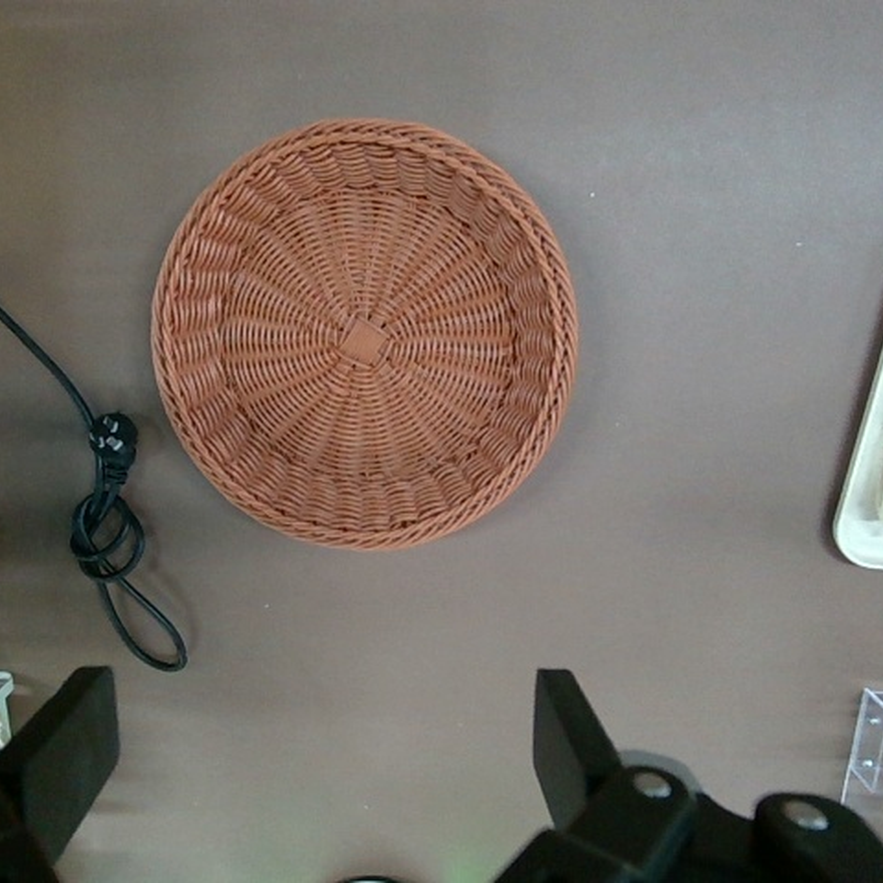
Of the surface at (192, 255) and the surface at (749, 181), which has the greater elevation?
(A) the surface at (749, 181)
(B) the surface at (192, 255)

(B) the surface at (192, 255)

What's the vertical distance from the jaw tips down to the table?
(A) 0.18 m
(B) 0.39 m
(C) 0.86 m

(B) 0.39 m

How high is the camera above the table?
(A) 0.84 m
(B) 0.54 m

(B) 0.54 m

